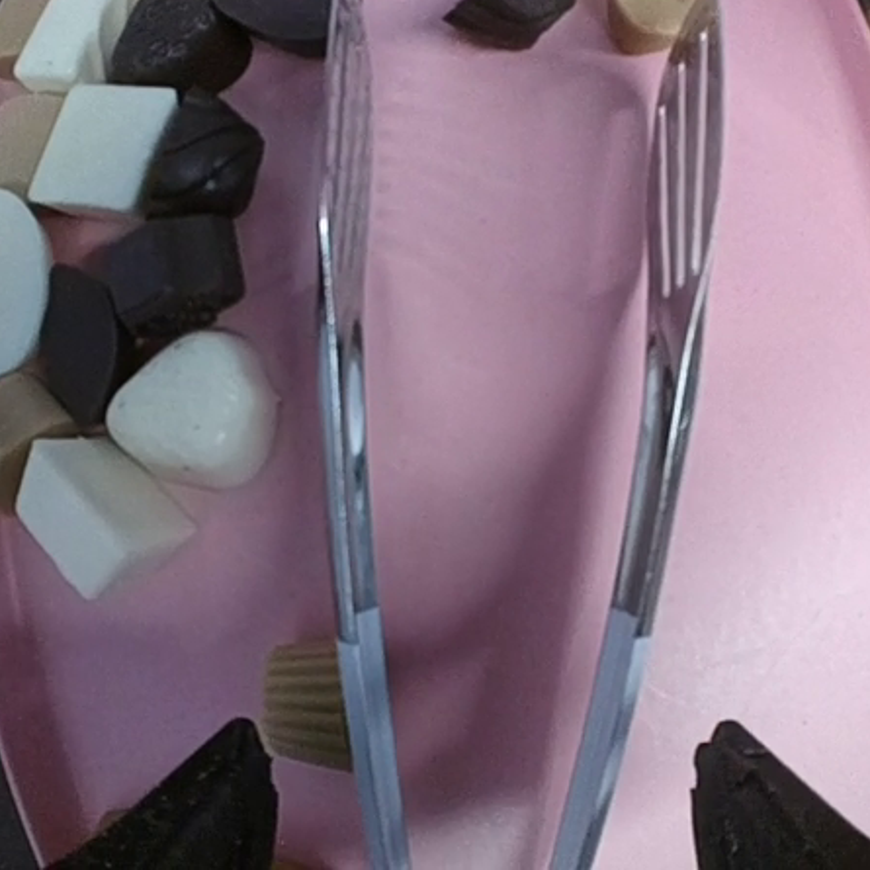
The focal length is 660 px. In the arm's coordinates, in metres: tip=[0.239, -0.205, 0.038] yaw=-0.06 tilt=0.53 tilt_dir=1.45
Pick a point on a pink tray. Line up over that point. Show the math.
Pink tray: at (822, 620)
Where the gripper would land: (478, 704)
Offset right in the picture ≈ 0.073 m
Offset up in the picture ≈ 0.013 m
Picture right, in the arm's axes = (cos(yaw), sin(yaw)) = (cos(-0.06), sin(-0.06)) = (0.998, -0.060)
Picture up, in the arm's axes = (-sin(yaw), cos(yaw)) = (0.060, 0.998)
Move = offset right · picture right + offset up · picture up = 0.073 · (0.998, -0.060) + 0.013 · (0.060, 0.998) = (0.074, 0.009) m
Goal = tip + move = (0.239, -0.205) + (0.074, 0.009) = (0.313, -0.196) m
Distance to move = √(0.074² + 0.009²) = 0.075 m
Lined up before the move (within 0.02 m)? 0.075 ≥ 0.02, so no
